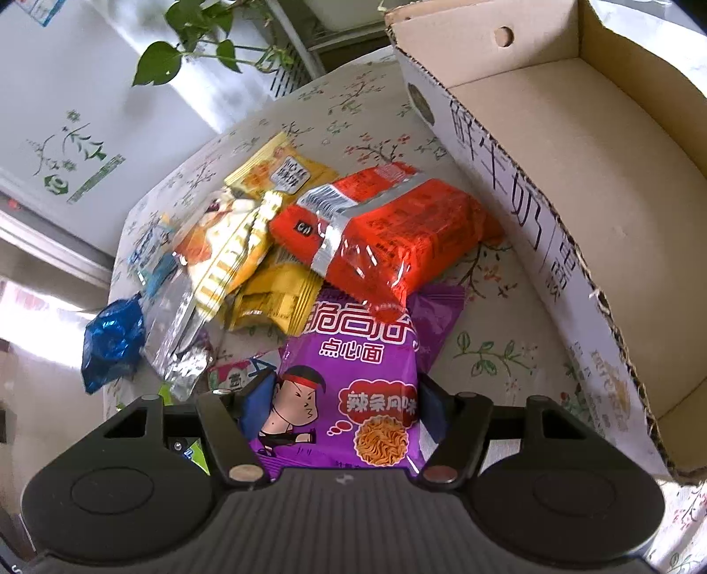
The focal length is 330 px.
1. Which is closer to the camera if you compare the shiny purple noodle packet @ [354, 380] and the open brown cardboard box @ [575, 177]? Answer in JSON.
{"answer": "shiny purple noodle packet"}
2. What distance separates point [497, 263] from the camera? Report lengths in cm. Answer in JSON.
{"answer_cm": 17.0}
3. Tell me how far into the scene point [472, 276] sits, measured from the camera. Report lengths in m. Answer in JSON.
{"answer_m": 0.173}
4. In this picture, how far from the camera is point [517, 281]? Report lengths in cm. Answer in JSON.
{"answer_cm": 16.2}
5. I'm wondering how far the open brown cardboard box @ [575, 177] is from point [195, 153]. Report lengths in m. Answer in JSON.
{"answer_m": 0.406}
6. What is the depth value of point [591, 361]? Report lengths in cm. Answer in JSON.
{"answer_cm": 10.6}
